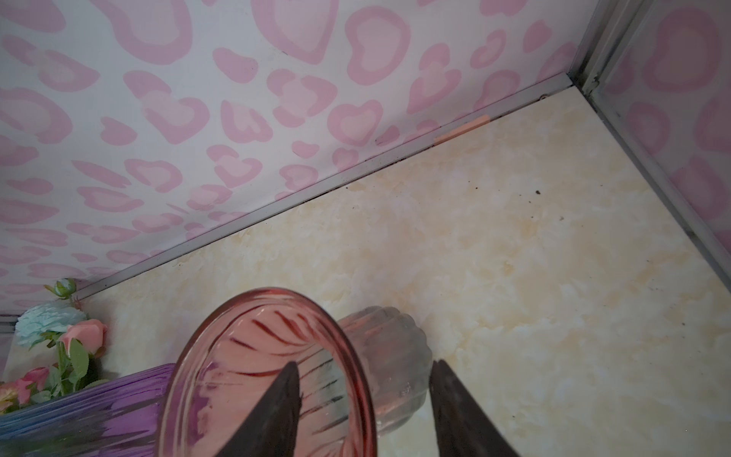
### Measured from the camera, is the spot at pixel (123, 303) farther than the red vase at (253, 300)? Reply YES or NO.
YES

